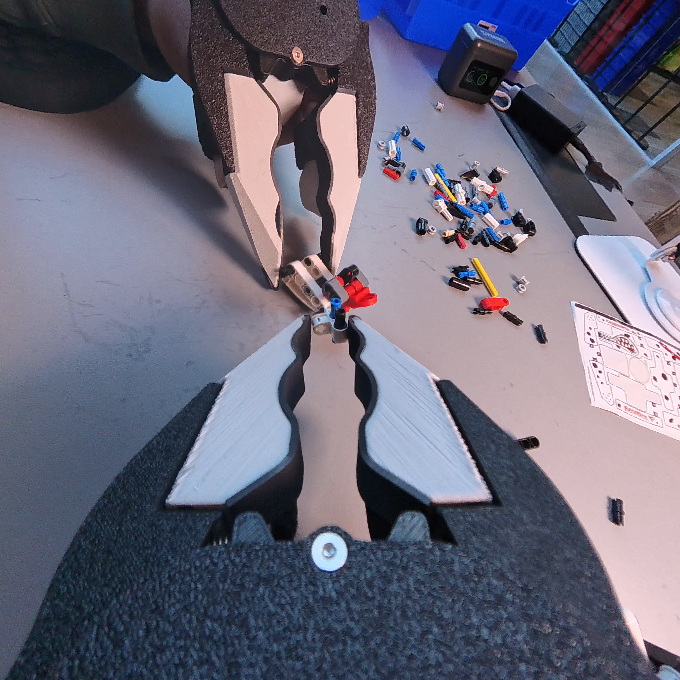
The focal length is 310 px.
(1) what depth is the spot at [383, 617] at
Tell me briefly.
Solution: The depth is 1.7 in.
(2) What is the distance between the camera and the spot at [409, 516]? Tell me briefly.
Solution: Depth: 2.3 in.
(3) Quick one: depth of the spot at [441, 40]? Tell me briefly.
Solution: It's roughly 19.3 in from the lens.
(4) Please tell me the depth of the spot at [540, 486] as seen from the camera. Tell me briefly.
Solution: The depth is 2.6 in.
(5) What's the depth of the spot at [113, 221] in this frame? Tell me briefly.
Solution: Roughly 7.2 in from the viewpoint.
(6) What distance is the spot at [607, 286] from the camera at? Tell me briefly.
Solution: 13.0 in.
(7) Depth of the spot at [11, 450] from the viewer? Tell me briefly.
Solution: Roughly 4.8 in.
